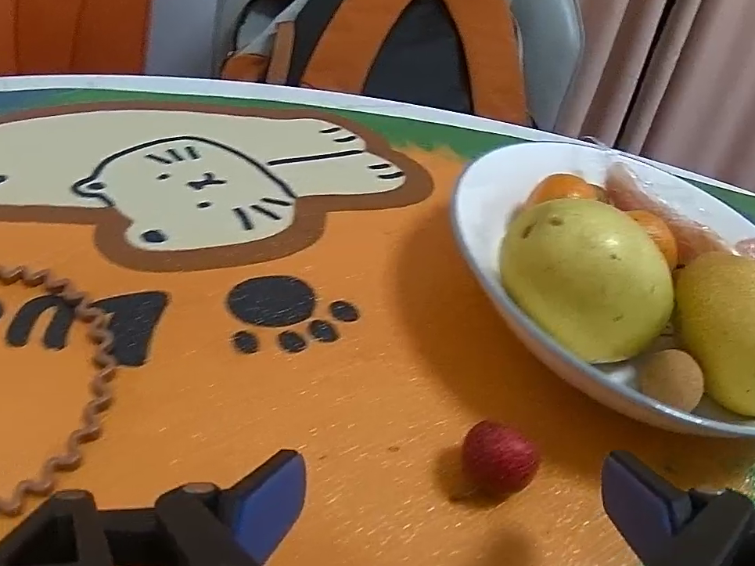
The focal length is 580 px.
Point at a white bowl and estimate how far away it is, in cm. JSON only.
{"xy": [499, 182], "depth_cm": 27.9}
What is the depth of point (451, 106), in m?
0.610
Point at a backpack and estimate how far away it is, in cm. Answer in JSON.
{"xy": [390, 34], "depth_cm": 60.5}
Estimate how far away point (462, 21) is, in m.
0.623
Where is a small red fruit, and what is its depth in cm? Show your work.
Location: (499, 457)
Opposite edges: (462, 447), (534, 472)
Size in pixels = √((534 − 462)² + (472 − 447)²) = 76 px
Actual size ≈ 2.4 cm
Distance = focal length × actual size / size in pixels = 580 × 2.4 / 76 = 18.3 cm
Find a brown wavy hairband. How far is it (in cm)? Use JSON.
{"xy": [21, 274], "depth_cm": 20.0}
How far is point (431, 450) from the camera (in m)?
0.198
